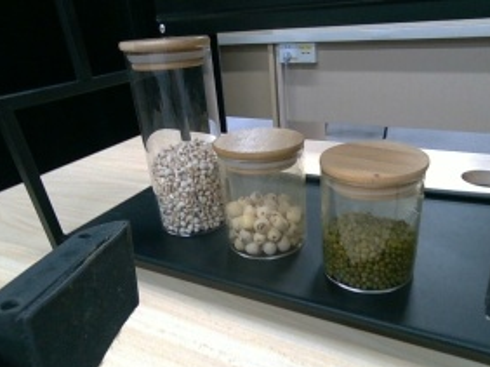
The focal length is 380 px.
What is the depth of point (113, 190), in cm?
47.7
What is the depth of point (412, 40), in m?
1.56
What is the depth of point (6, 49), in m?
0.80
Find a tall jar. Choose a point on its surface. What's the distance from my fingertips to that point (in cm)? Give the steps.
Where the fingertips would meet: pixel (304, 238), depth ≈ 11.2 cm
Tall jar: pixel (167, 61), depth ≈ 27.9 cm
Forward = object depth - fingertip depth = 27.9 - 11.2 = 16.7 cm
Right of the fingertips ≈ -8.8 cm
Down from the fingertips ≈ -11.9 cm
Total distance = √(forward² + right² + down²) = √(16.7² + (-8.8)² + (-11.9)²) = 22.3 cm
